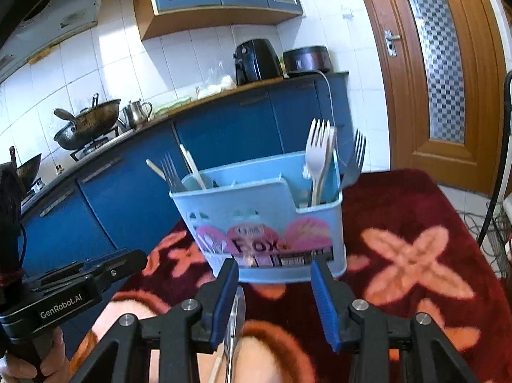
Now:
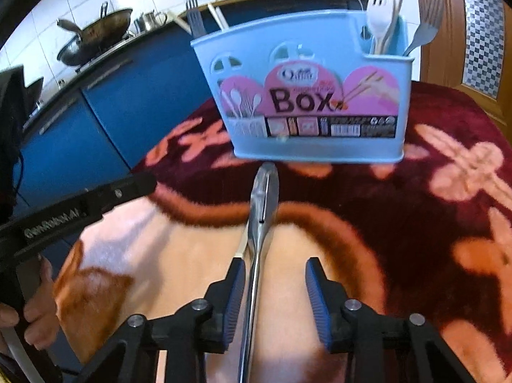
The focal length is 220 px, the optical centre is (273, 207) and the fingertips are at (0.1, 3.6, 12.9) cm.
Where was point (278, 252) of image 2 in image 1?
[245, 356]
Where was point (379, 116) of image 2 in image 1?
[317, 249]
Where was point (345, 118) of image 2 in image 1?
[290, 254]
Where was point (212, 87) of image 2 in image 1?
[190, 229]
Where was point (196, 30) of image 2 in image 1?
[172, 181]
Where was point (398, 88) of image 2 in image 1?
[328, 228]
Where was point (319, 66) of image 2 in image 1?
[264, 225]
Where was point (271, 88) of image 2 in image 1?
[232, 238]
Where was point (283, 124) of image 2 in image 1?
[245, 259]
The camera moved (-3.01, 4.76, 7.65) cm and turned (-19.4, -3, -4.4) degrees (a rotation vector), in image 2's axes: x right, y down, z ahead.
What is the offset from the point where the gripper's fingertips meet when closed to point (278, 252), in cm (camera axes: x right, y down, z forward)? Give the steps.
Match in image 1: (245, 356)
Lens distortion: too large to triangulate
Depth ~ 14.6 cm
Right of the camera = (x - centre x) * depth / focal length = (278 - 273) * 14.6 / 220 = 0.3 cm
Down from the camera = (y - centre y) * depth / focal length = (252 - 207) * 14.6 / 220 = 3.0 cm
From the fingertips = (right, down, depth) - fingertips = (0.3, 3.0, 14.6) - (0.1, 3.6, 12.9) = (0.2, -0.6, 1.7) cm
If I closed now, would that point be between the fingertips? no
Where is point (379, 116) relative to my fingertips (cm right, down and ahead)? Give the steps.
Match in image 1: (317, 249)
Lens distortion: too large to triangulate
Depth ~ 16.0 cm
Right of the camera ~ 9.1 cm
Down from the camera ~ -7.8 cm
From the fingertips = (right, down, depth) - fingertips = (9.1, -7.8, 16.0) - (0.1, 3.6, 12.9) = (9.0, -11.4, 3.1) cm
If I closed now, would that point be between the fingertips? no
